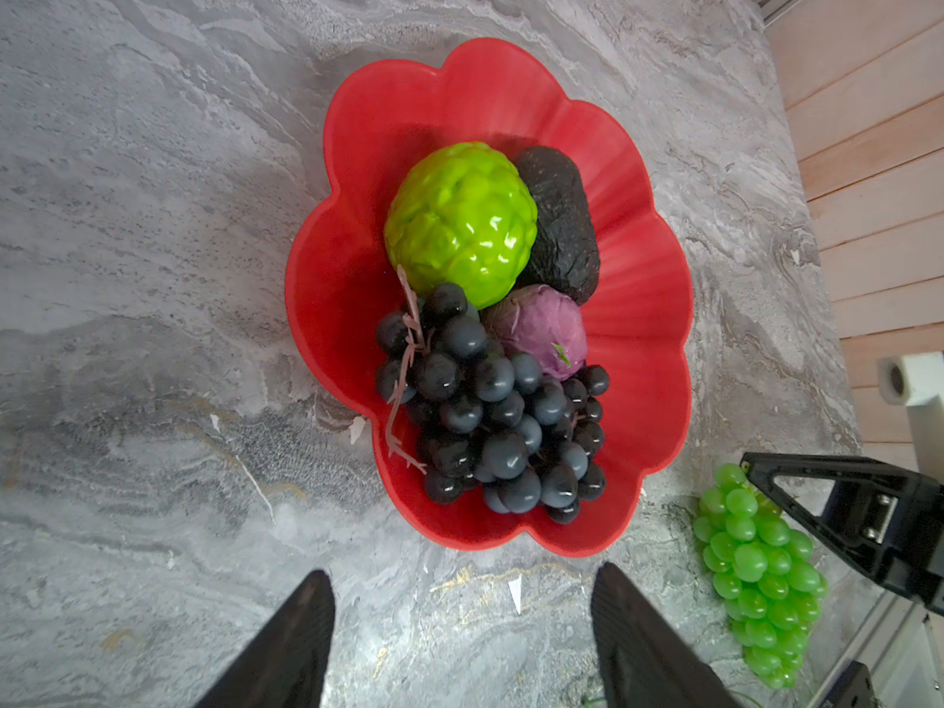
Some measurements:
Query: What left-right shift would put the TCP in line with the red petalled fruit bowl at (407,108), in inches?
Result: The off-center distance of the red petalled fruit bowl at (407,108) from the gripper centerline is 0.9 in left.
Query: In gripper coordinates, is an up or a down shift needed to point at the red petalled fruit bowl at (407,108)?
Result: In the gripper's frame, the vertical direction toward the red petalled fruit bowl at (407,108) is up.
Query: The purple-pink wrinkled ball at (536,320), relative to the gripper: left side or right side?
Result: From the hand's current position, the purple-pink wrinkled ball at (536,320) is to the right.
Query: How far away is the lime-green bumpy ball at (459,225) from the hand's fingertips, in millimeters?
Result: The lime-green bumpy ball at (459,225) is located 128 mm from the end effector's fingertips.
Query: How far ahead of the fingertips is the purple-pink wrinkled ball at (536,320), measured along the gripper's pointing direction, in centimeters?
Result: In the pointing direction, the distance still to close between the jaws and the purple-pink wrinkled ball at (536,320) is 12.9 cm.
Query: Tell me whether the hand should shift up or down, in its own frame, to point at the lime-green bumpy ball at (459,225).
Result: In the tool frame, pointing straight at the lime-green bumpy ball at (459,225) requires the gripper to move up.
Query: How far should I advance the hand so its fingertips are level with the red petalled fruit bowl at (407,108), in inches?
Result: The along-axis distance from the fingertips to the red petalled fruit bowl at (407,108) works out to 6.6 in.
